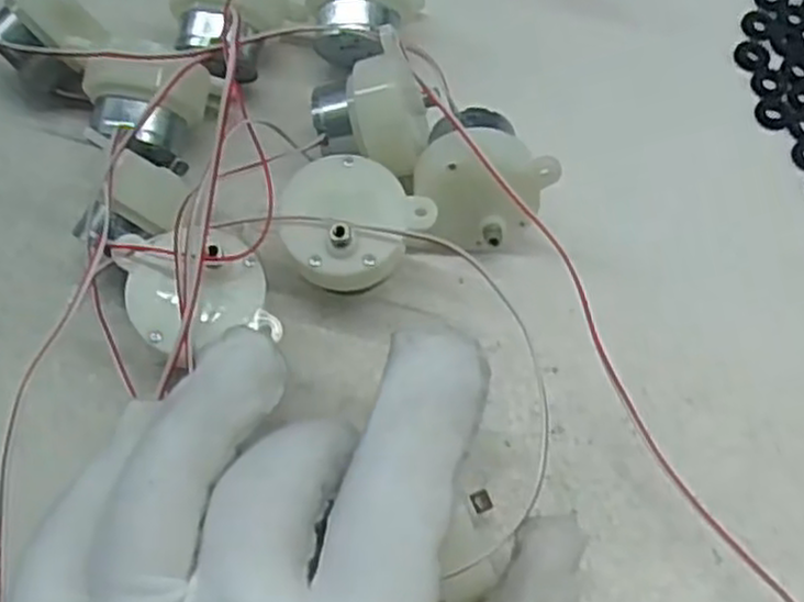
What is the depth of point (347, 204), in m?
0.20
